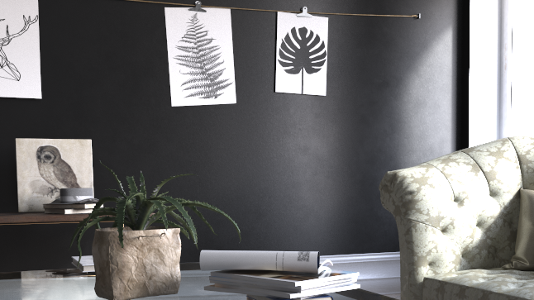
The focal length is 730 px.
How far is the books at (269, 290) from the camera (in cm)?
202.1
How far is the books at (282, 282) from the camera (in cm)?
200.2
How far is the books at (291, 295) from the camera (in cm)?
200.8
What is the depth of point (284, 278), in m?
1.99
